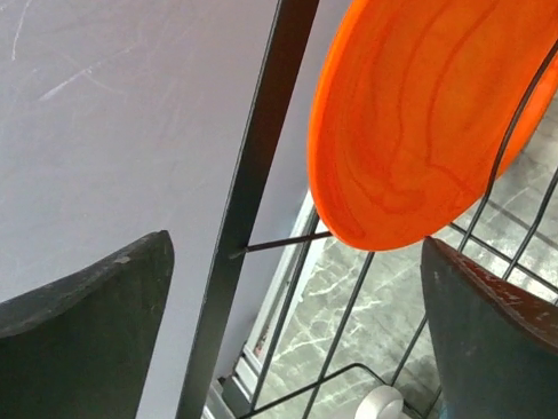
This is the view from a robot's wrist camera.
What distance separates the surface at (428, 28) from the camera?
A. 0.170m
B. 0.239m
A.
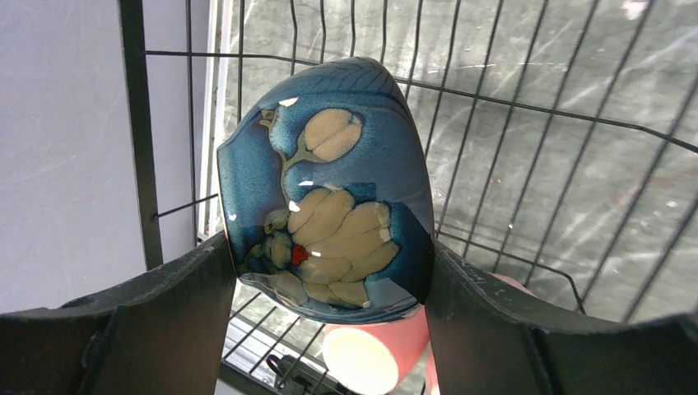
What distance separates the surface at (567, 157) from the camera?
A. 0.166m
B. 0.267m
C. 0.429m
B.
